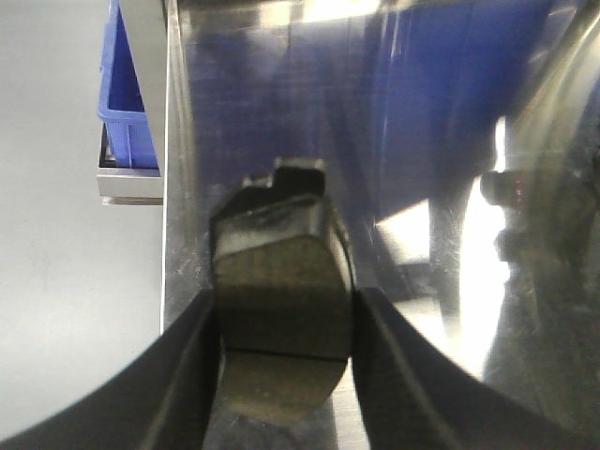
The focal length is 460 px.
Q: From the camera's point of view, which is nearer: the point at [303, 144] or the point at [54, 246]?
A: point at [303, 144]
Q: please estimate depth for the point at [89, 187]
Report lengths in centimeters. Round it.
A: 132
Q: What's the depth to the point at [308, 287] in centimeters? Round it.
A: 11
